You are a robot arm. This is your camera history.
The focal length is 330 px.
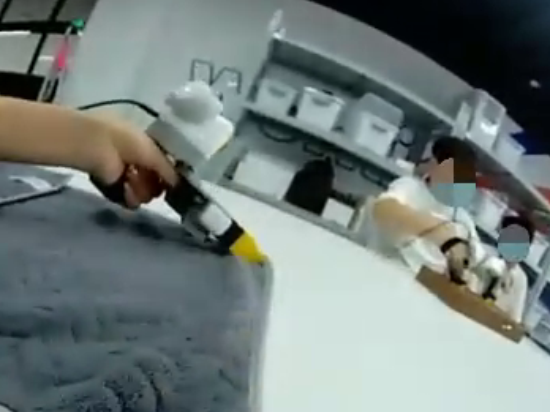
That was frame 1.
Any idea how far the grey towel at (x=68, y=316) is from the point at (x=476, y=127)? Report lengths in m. Roughly 2.82 m
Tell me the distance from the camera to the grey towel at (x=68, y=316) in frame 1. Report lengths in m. Roughly 0.13 m
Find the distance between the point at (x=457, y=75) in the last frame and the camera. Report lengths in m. Roughly 2.81 m
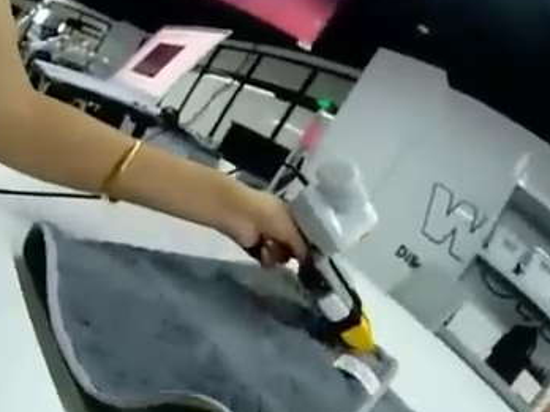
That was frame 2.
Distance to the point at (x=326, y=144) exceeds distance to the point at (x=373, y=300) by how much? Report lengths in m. Roughly 2.23 m
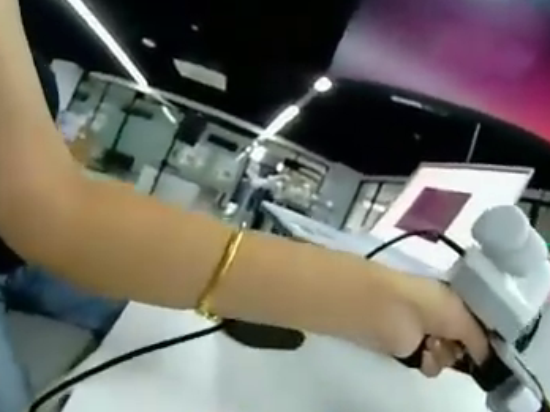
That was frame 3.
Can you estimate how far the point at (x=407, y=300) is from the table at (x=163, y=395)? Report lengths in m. Roughly 0.16 m
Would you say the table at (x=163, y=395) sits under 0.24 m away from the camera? Yes
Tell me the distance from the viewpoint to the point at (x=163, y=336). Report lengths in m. Roughly 0.25 m
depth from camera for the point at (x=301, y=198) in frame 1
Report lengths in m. Roughly 2.54 m
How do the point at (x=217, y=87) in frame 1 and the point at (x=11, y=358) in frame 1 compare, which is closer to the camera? The point at (x=11, y=358) in frame 1
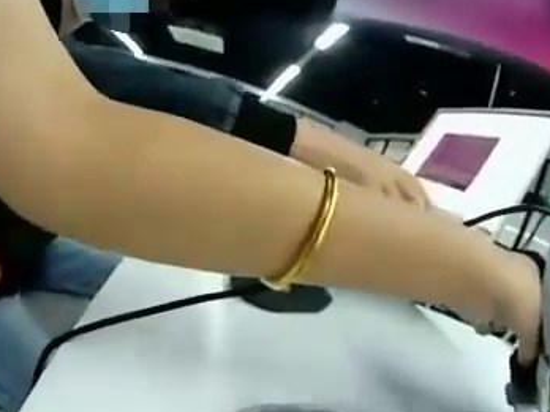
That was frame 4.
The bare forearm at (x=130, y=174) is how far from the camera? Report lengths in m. Roughly 0.12 m
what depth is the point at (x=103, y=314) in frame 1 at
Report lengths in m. Roughly 0.15 m
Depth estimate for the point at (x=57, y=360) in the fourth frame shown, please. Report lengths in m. Roughly 0.12 m
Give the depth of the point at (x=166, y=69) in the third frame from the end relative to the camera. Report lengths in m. Roughly 0.70 m
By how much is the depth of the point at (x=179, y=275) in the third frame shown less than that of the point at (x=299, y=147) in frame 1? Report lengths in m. 2.61 m
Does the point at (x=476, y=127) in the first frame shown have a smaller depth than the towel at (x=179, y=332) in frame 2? No
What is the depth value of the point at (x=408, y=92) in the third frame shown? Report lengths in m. Roughly 0.57 m
